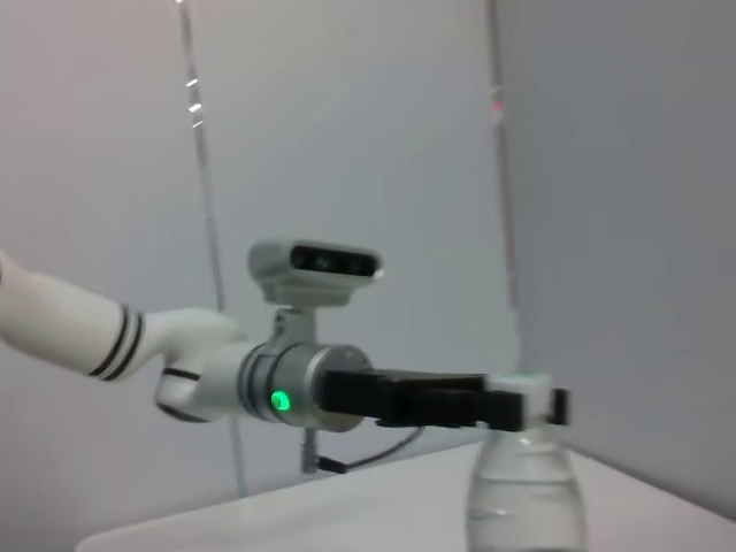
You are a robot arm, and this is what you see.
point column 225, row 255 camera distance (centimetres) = 85.5
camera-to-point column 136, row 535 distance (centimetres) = 78.7
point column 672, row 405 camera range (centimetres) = 73.4
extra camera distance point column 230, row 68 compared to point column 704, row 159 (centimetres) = 19.6
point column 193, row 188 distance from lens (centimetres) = 83.9
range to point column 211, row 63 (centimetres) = 84.1
